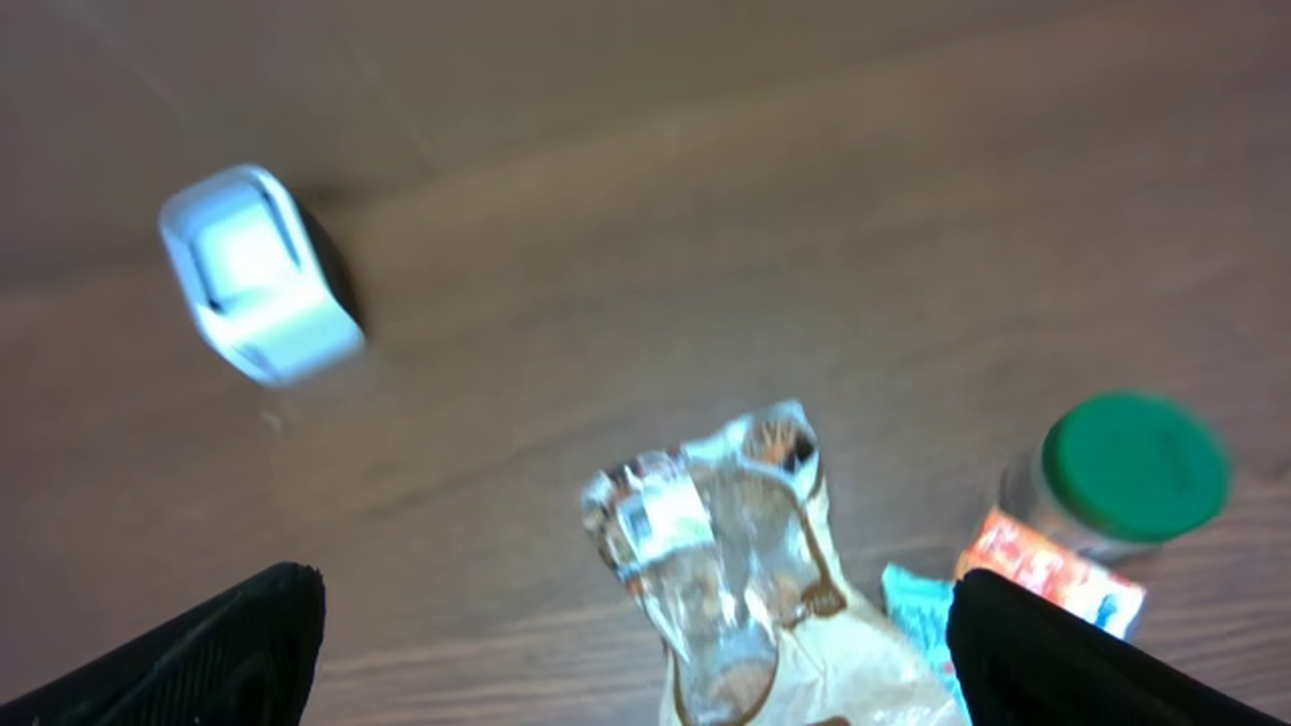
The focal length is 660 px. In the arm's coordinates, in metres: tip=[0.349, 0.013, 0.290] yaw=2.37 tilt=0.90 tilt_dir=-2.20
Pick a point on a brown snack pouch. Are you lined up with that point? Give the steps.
Brown snack pouch: pixel (707, 513)
Going straight down, the gripper lands at: (733, 658)
Error right in the image: about -0.011 m
Error up in the image: about 0.074 m
Image right, in the arm's axes = (cos(yaw), sin(yaw)) = (cos(2.37), sin(2.37)) = (-0.717, 0.697)
Image up, in the arm's axes = (-sin(yaw), cos(yaw)) = (-0.697, -0.717)
Move = error right * image right + error up * image up = -0.011 * (-0.717, 0.697) + 0.074 * (-0.697, -0.717) = (-0.044, -0.061) m
New position = tip + move = (0.349, 0.013) + (-0.044, -0.061) = (0.305, -0.048) m
Distance to move = sqrt((-0.044)^2 + (-0.061)^2) = 0.075 m
Lined up (within 0.02 m)? 0.075 >= 0.02, so no
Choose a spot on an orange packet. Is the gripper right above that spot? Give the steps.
Orange packet: pixel (1011, 551)
Going straight down, the gripper lands at: (733, 658)
Error right in the image: about 0.143 m
Error up in the image: about 0.050 m
Image right, in the arm's axes = (cos(yaw), sin(yaw)) = (cos(2.37), sin(2.37)) = (-0.717, 0.697)
Image up, in the arm's axes = (-sin(yaw), cos(yaw)) = (-0.697, -0.717)
Move = error right * image right + error up * image up = 0.143 * (-0.717, 0.697) + 0.050 * (-0.697, -0.717) = (-0.137, 0.064) m
New position = tip + move = (0.349, 0.013) + (-0.137, 0.064) = (0.212, 0.077) m
Distance to move = sqrt((-0.137)^2 + 0.064^2) = 0.151 m
Lined up (within 0.02 m)? 0.151 >= 0.02, so no
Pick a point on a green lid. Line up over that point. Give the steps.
Green lid: pixel (1136, 462)
Going straight down, the gripper lands at: (733, 658)
Error right in the image: about 0.183 m
Error up in the image: about 0.076 m
Image right, in the arm's axes = (cos(yaw), sin(yaw)) = (cos(2.37), sin(2.37)) = (-0.717, 0.697)
Image up, in the arm's axes = (-sin(yaw), cos(yaw)) = (-0.697, -0.717)
Move = error right * image right + error up * image up = 0.183 * (-0.717, 0.697) + 0.076 * (-0.697, -0.717) = (-0.184, 0.073) m
New position = tip + move = (0.349, 0.013) + (-0.184, 0.073) = (0.165, 0.086) m
Distance to move = sqrt((-0.184)^2 + 0.073^2) = 0.198 m
Lined up before the move (within 0.02 m)? 0.198 >= 0.02, so no
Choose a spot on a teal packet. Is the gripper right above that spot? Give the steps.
Teal packet: pixel (916, 595)
Going straight down, the gripper lands at: (733, 658)
Error right in the image: about 0.093 m
Error up in the image: about 0.029 m
Image right, in the arm's axes = (cos(yaw), sin(yaw)) = (cos(2.37), sin(2.37)) = (-0.717, 0.697)
Image up, in the arm's axes = (-sin(yaw), cos(yaw)) = (-0.697, -0.717)
Move = error right * image right + error up * image up = 0.093 * (-0.717, 0.697) + 0.029 * (-0.697, -0.717) = (-0.087, 0.044) m
New position = tip + move = (0.349, 0.013) + (-0.087, 0.044) = (0.262, 0.057) m
Distance to move = sqrt((-0.087)^2 + 0.044^2) = 0.097 m
Lined up (within 0.02 m)? 0.097 >= 0.02, so no
